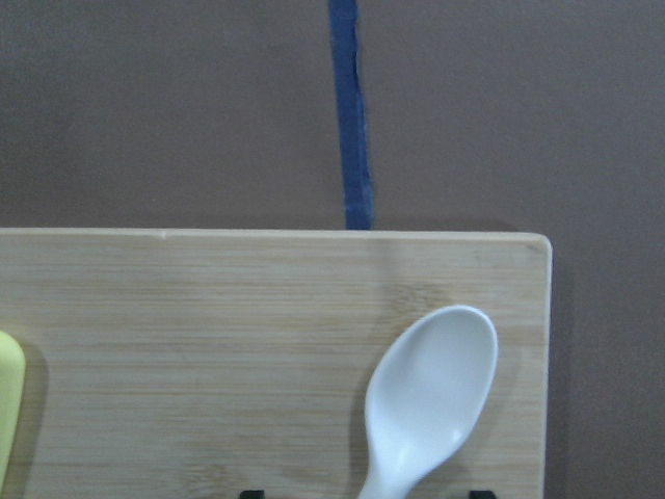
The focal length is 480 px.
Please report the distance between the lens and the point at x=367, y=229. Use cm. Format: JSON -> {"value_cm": 16.2}
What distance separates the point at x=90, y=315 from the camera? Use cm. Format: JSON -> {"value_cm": 14.7}
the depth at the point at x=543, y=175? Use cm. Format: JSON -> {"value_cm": 16.1}
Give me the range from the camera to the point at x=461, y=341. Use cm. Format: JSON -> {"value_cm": 14.3}
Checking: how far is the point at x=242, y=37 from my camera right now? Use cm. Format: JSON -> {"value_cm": 15.9}
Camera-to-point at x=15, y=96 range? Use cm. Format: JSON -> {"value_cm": 16.0}
